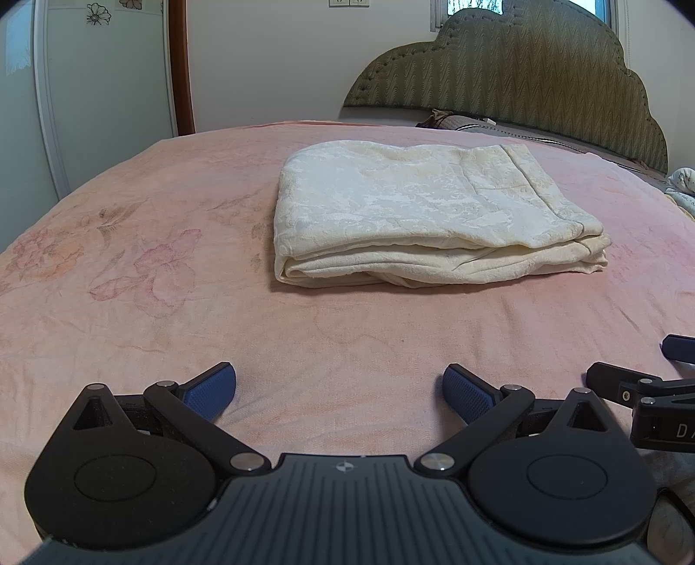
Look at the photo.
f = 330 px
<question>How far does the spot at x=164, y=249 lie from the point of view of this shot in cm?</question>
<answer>22.9</answer>
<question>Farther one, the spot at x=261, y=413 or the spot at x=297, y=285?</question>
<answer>spot at x=297, y=285</answer>
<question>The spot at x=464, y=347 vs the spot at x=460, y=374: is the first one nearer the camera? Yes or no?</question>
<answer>No.</answer>
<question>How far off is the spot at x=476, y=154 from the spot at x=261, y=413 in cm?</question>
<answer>33.8</answer>
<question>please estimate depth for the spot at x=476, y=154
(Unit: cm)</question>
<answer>32.2</answer>
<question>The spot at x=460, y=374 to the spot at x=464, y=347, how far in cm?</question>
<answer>4.0</answer>
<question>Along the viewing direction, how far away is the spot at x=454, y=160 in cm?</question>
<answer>32.6</answer>
